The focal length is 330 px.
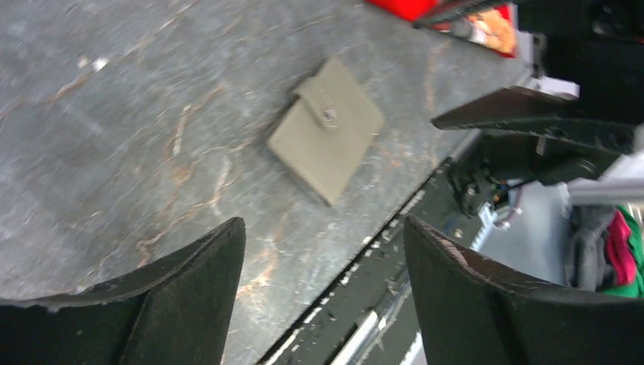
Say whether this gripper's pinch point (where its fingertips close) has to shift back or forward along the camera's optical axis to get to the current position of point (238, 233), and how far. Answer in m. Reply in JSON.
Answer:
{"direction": "back", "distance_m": 0.018}

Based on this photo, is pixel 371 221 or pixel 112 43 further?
pixel 371 221

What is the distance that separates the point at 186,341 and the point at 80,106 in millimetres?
155

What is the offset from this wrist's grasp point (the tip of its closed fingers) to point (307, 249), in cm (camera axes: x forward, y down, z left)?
(11.1, 3.3, 1.3)

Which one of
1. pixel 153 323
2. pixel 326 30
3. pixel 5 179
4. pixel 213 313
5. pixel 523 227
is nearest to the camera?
pixel 153 323

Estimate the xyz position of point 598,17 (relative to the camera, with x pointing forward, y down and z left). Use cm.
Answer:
(19.3, -9.8, -16.0)

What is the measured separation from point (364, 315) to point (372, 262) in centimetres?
4.7

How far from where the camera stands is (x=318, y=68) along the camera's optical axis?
28.2 cm

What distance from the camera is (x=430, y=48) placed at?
399mm

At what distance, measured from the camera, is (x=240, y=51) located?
23.5 cm

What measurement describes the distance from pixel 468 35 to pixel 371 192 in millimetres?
284

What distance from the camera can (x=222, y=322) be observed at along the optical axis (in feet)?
0.36

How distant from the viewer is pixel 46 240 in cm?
16.1

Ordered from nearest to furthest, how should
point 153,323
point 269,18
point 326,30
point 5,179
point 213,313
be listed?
point 153,323, point 213,313, point 5,179, point 269,18, point 326,30

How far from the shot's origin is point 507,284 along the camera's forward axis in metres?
0.07

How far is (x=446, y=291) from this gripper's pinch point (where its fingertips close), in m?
0.07

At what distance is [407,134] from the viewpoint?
354 millimetres

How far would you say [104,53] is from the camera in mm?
182

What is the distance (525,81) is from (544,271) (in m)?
0.34

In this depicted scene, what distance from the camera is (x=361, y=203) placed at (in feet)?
0.99

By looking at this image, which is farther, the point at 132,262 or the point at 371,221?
the point at 371,221

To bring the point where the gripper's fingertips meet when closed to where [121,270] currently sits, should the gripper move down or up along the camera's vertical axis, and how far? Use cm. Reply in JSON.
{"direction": "down", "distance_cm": 2.9}

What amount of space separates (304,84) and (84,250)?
17.6 cm

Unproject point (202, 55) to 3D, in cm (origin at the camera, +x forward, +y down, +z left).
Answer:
(21.8, -8.5, 8.3)

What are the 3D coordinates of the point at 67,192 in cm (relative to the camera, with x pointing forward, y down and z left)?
(16.7, 0.5, 13.4)

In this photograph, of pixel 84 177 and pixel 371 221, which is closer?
pixel 84 177

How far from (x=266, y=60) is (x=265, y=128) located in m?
0.05
